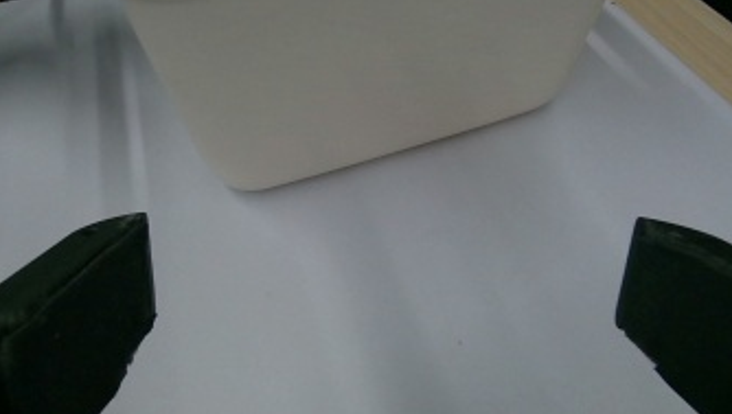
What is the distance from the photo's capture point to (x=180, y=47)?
186 mm

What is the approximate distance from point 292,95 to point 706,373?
0.19 m

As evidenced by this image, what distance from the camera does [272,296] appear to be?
10.16 inches

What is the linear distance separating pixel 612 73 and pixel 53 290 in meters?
0.38

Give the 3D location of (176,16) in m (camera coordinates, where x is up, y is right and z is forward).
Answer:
(0.072, -0.072, 0.173)

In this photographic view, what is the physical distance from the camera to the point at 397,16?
0.21 meters

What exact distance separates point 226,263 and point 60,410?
0.21 metres

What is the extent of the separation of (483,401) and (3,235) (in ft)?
0.96

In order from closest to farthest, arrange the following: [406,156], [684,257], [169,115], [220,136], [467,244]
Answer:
1. [684,257]
2. [220,136]
3. [467,244]
4. [406,156]
5. [169,115]

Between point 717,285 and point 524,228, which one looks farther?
point 524,228

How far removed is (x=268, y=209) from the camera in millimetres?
289

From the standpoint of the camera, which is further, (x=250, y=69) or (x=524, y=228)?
(x=524, y=228)

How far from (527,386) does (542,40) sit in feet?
0.59

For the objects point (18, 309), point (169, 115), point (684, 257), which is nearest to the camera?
point (18, 309)

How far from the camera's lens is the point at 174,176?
301mm

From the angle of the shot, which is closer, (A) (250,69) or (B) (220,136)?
(A) (250,69)

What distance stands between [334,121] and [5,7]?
1.178 feet

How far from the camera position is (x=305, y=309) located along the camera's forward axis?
25.4 cm

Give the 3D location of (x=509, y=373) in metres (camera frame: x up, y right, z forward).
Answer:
(-0.081, 0.070, 0.239)

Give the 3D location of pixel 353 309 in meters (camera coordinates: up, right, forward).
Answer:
(-0.055, -0.007, 0.255)

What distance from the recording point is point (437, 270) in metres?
0.27

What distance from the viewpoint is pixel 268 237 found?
0.912 feet

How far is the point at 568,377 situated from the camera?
23.8 cm
